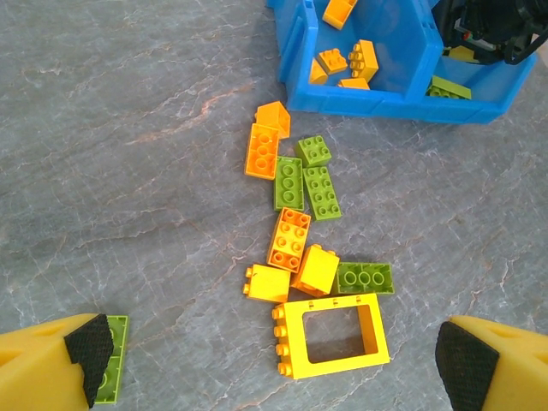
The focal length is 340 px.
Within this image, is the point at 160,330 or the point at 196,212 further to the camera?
the point at 196,212

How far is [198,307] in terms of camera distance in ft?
1.036

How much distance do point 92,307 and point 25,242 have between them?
84 millimetres

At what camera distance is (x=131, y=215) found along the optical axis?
330 mm

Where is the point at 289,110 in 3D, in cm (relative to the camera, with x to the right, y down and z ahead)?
(2.4, -11.4, 39.7)

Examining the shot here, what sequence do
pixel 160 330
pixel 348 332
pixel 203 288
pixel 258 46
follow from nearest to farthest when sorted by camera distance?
pixel 160 330, pixel 203 288, pixel 348 332, pixel 258 46

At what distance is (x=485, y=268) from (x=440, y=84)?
256 millimetres

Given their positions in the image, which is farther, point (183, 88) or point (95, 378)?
point (183, 88)

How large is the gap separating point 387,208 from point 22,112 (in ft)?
1.359

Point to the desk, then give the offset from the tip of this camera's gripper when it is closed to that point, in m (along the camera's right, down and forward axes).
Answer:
[129, 128], offset (-0.153, -0.119, 0.269)

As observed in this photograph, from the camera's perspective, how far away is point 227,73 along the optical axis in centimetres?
42.5

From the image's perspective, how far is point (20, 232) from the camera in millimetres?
300

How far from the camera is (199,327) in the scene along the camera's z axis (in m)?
0.310

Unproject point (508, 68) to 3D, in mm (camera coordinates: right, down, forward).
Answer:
(313, -181, 438)

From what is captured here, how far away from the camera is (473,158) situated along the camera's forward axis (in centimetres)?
48.4

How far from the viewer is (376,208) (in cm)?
40.8

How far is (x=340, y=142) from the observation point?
1.414 feet

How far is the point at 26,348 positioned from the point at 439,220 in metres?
0.447
